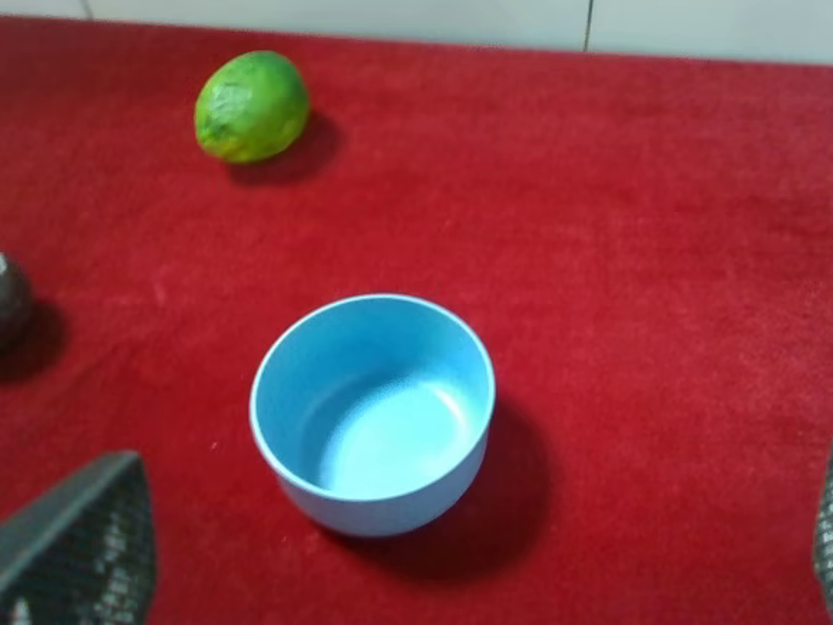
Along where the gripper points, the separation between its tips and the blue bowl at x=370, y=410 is 11.9 inches.
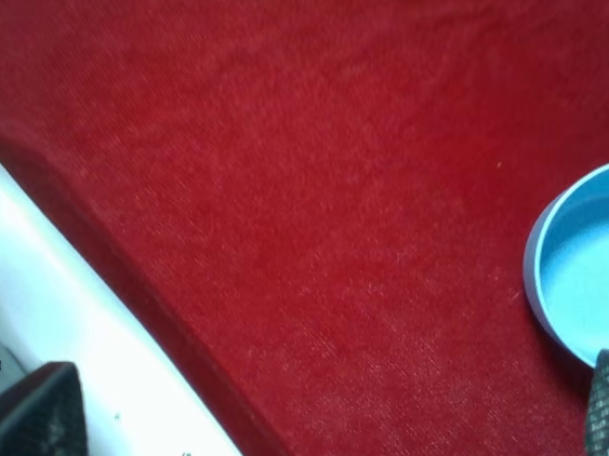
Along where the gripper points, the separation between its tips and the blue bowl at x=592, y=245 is 9.7 inches.
